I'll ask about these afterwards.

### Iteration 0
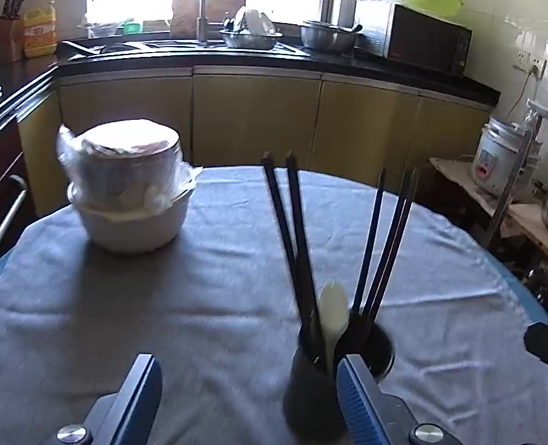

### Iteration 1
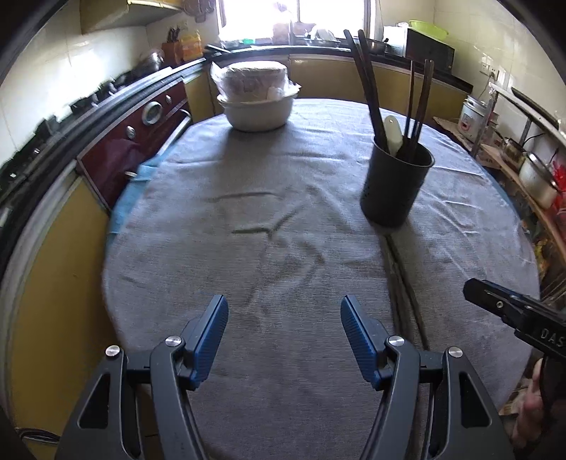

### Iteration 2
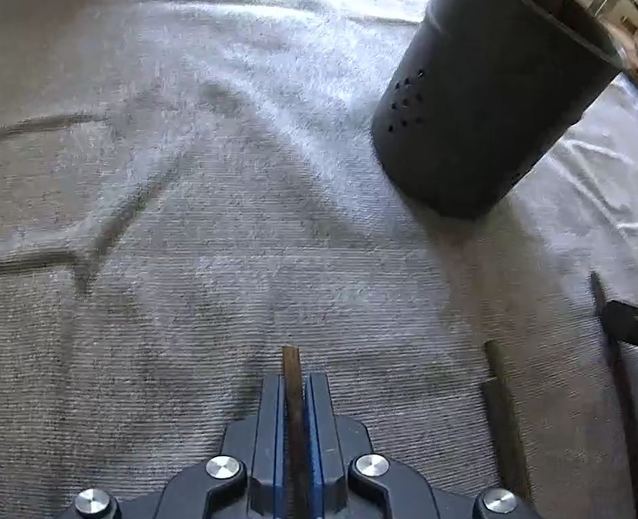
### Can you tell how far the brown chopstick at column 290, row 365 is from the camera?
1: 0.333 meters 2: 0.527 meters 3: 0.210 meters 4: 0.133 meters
4

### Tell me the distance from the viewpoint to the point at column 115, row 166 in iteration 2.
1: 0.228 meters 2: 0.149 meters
2

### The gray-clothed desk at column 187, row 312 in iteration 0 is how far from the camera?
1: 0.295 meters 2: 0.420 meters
2

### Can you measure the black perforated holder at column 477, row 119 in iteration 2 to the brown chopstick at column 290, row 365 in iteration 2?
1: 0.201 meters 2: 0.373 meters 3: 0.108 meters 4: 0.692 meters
3

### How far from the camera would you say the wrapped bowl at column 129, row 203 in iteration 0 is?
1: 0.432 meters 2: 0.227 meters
1

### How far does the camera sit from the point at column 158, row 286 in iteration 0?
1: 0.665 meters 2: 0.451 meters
2

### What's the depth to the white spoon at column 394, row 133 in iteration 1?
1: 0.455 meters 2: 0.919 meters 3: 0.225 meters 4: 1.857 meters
3

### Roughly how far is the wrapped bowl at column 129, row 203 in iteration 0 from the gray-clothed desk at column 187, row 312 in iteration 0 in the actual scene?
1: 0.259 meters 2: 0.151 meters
2

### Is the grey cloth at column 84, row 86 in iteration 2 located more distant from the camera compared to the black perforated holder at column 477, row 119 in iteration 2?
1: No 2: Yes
2

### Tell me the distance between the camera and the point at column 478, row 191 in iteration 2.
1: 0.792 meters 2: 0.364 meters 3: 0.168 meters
3

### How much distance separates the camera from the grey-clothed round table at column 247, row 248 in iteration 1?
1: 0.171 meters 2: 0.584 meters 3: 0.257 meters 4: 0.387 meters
3

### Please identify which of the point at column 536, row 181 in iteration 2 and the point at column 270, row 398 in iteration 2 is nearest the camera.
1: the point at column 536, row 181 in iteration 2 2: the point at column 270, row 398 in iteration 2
2

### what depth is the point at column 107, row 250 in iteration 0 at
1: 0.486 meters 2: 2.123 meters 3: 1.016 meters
1

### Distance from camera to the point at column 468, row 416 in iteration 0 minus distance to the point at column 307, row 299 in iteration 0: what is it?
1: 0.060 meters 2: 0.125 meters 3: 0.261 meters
1

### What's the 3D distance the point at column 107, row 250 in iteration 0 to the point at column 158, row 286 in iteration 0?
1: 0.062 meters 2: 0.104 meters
2

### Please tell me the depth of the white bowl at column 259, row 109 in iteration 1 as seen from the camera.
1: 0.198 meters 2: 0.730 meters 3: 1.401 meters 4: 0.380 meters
4

